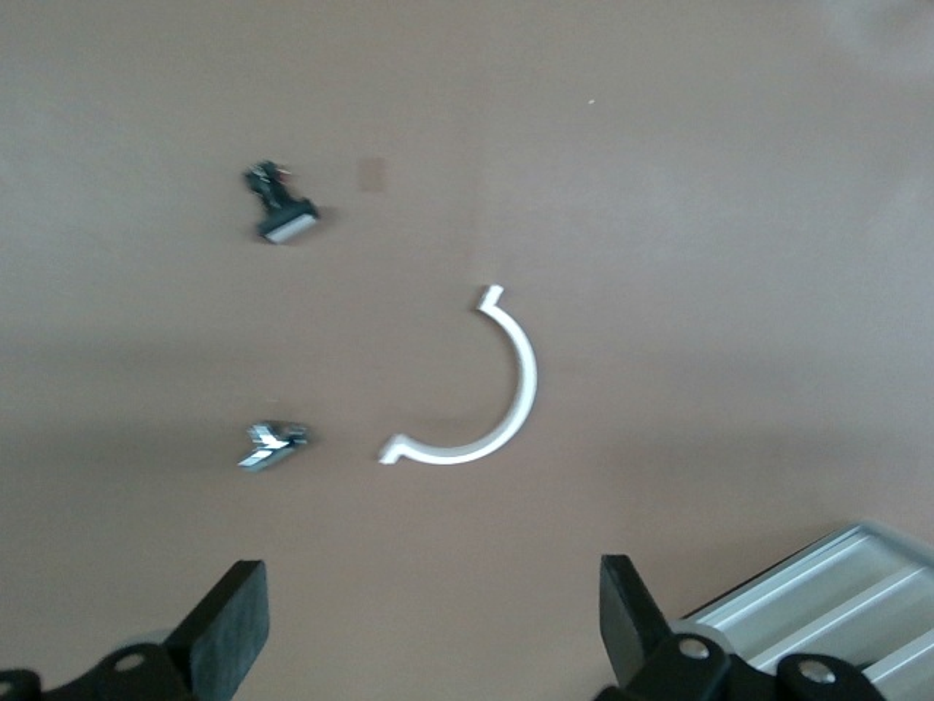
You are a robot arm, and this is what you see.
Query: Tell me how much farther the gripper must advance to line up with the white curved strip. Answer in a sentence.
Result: In the gripper's forward direction, the gap from the tips to the white curved strip measures 36.6 cm.
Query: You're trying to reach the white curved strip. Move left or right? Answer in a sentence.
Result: Relative to the gripper, the white curved strip is on the left.
